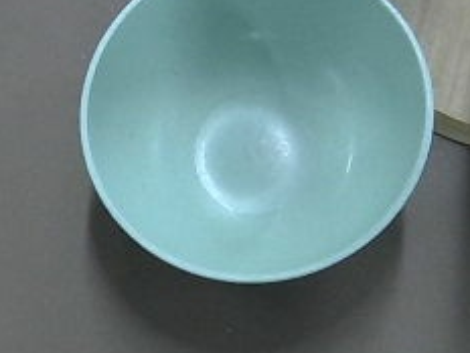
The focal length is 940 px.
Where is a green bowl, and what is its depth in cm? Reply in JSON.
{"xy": [260, 92], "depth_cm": 40.8}
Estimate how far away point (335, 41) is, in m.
0.39
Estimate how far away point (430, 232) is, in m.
0.40
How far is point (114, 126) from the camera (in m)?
0.38
